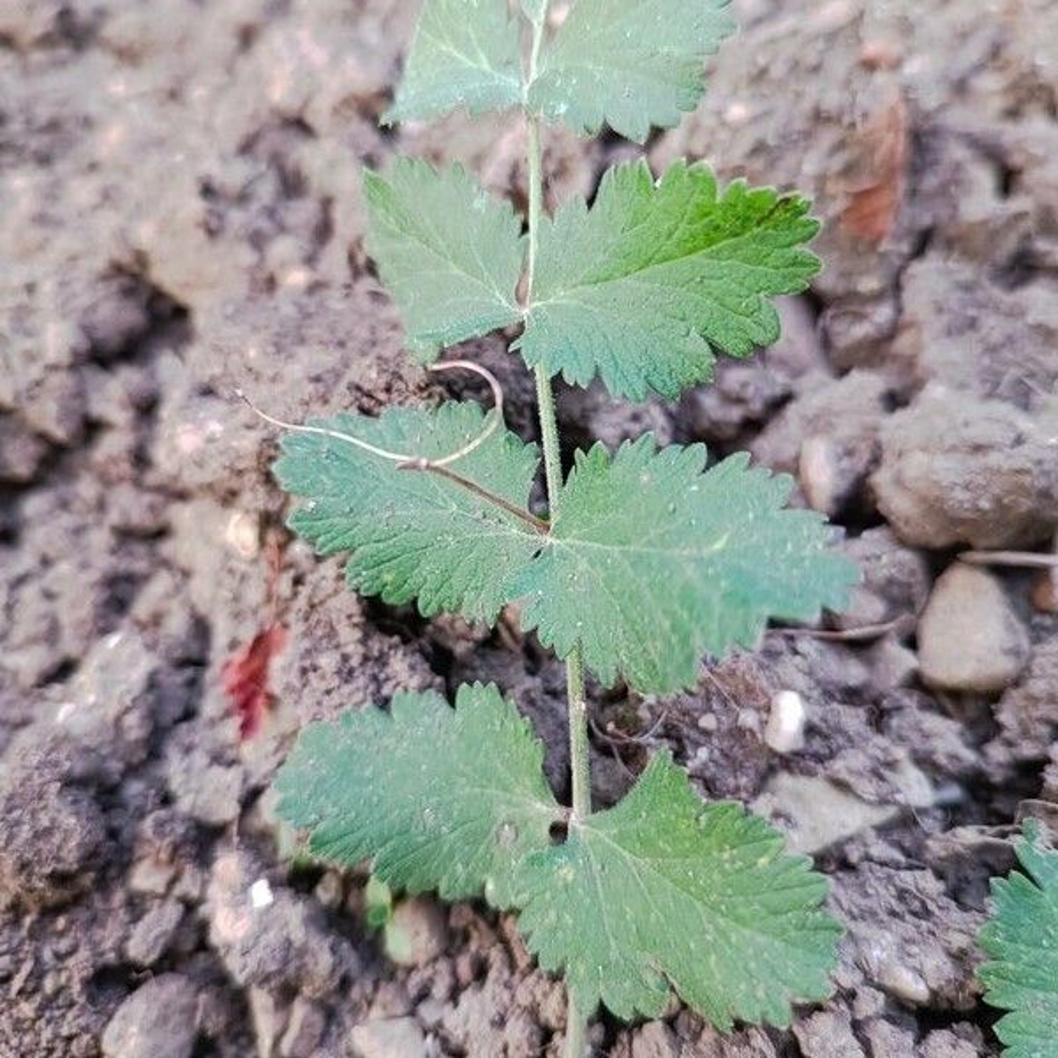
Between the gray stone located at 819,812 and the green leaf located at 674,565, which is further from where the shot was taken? The gray stone
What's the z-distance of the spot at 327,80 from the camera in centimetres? Approx. 23.9 cm
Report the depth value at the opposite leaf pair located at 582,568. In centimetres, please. Approx. 17.7 cm
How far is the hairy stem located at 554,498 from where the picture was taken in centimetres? Approx. 18.7 cm
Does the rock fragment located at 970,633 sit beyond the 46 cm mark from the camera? Nope
